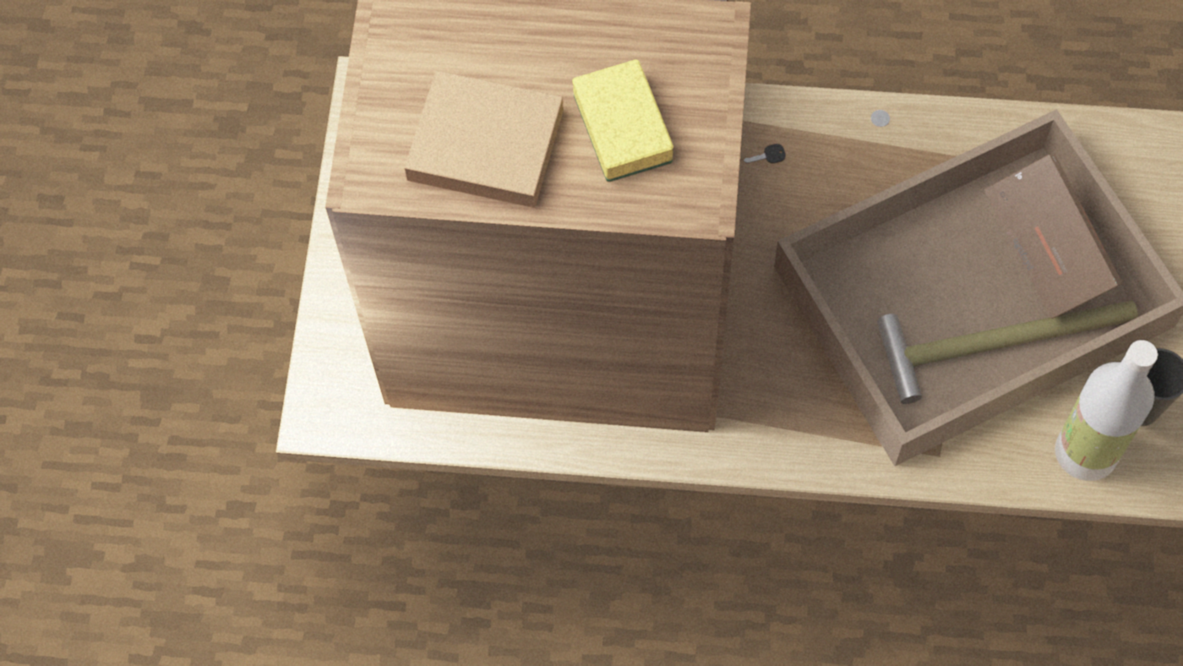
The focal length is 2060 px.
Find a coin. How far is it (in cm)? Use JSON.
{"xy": [880, 118], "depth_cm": 267.6}
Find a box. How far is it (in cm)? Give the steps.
Pixel: (1053, 236)
Edges: (1019, 170), (1087, 301)
Size in the image = √((1087 − 1019)² + (301 − 170)²) = 148 px
Actual size ≈ 17.7 cm
Depth = focal length × actual size / size in the image = 2060 × 17.7 / 148 = 246.4 cm
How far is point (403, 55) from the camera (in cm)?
211.5
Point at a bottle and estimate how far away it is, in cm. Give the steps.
Pixel: (1107, 415)
Edges: (1081, 393), (1140, 425)
Size in the image = √((1140 − 1081)² + (425 − 393)²) = 67 px
Actual size ≈ 7.3 cm
Depth = focal length × actual size / size in the image = 2060 × 7.3 / 67 = 224.4 cm
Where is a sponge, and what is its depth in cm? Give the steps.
Pixel: (623, 121)
Edges: (603, 69), (642, 171)
Size in the image = √((642 − 603)² + (171 − 69)²) = 109 px
Actual size ≈ 11.3 cm
Depth = focal length × actual size / size in the image = 2060 × 11.3 / 109 = 213.6 cm
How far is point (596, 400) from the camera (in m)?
2.443
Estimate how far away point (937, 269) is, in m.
2.586
